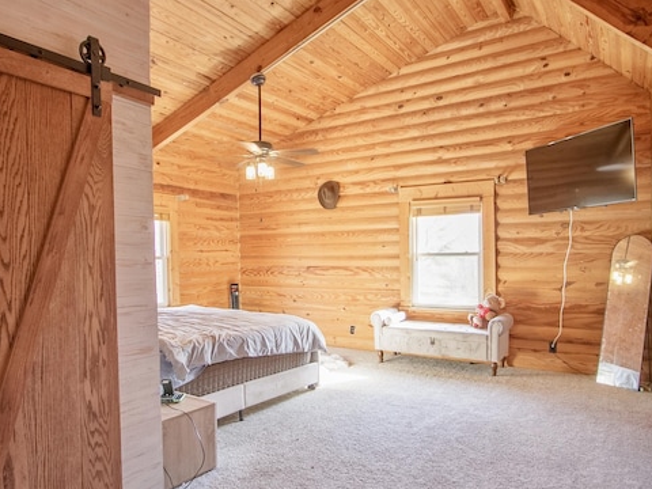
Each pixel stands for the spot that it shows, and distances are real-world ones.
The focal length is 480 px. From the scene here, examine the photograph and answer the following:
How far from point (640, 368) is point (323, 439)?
306cm

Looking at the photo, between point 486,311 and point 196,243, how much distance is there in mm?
4024

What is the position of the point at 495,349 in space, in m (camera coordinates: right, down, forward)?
(1.71, 1.07, 4.78)

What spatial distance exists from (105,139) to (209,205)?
4.90 m

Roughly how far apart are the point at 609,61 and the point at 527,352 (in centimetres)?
303

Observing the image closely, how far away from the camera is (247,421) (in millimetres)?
3649

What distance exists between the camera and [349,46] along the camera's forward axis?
17.6 ft

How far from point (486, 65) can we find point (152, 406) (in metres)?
4.89

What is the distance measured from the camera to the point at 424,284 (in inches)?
234

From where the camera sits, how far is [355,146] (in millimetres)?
6415

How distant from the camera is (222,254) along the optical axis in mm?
7204

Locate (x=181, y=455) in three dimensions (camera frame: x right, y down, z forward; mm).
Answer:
(-816, 1191, 2645)

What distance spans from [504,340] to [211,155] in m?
4.61

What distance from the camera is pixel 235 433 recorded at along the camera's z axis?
3.40 meters

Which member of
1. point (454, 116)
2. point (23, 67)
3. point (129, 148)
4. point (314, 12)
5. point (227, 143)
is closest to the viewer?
point (23, 67)

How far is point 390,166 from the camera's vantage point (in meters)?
6.12

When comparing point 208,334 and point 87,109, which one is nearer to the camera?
point 87,109

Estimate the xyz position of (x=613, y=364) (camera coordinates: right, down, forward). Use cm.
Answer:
(273, 114, 449)

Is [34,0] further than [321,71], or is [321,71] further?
[321,71]

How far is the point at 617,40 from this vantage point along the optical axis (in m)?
4.03

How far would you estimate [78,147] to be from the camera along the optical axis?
2036 mm

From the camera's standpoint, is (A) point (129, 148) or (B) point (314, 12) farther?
(B) point (314, 12)

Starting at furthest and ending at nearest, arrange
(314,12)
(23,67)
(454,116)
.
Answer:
(454,116) → (314,12) → (23,67)
